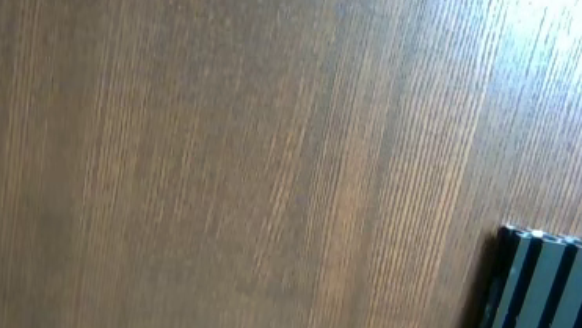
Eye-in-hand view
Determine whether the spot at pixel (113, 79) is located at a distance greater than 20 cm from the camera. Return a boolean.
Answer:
True
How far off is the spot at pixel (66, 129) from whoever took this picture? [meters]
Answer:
0.291 m
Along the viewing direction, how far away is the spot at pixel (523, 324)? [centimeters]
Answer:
30.9 cm
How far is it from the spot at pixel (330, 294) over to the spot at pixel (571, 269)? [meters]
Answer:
0.139 m
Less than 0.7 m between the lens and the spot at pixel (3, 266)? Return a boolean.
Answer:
True
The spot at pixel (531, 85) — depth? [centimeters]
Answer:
30.3 cm
